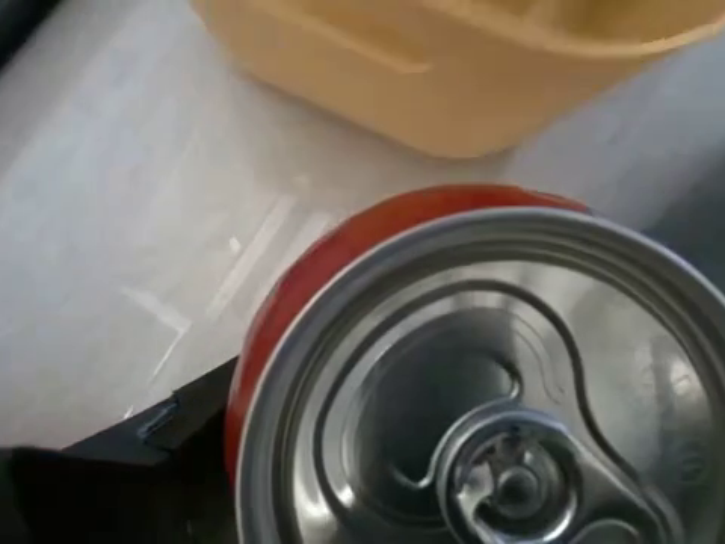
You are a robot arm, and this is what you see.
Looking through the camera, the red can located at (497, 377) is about 0.062 m away.
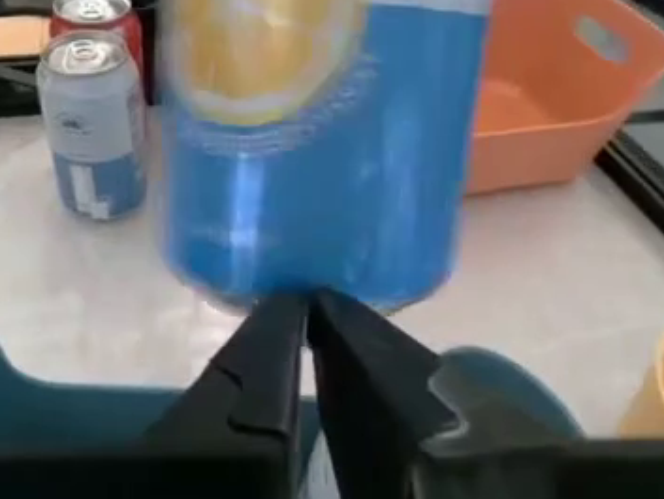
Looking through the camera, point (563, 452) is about 0.044 m away.
